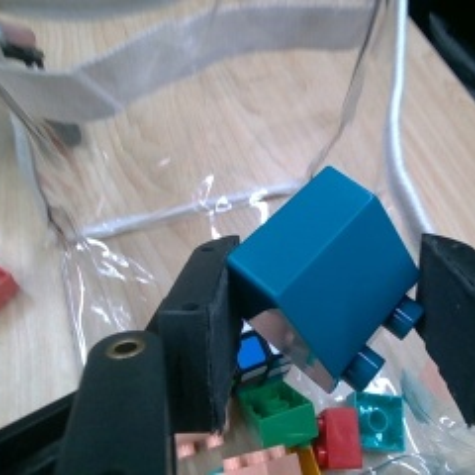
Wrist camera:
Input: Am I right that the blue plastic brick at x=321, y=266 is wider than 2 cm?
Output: yes
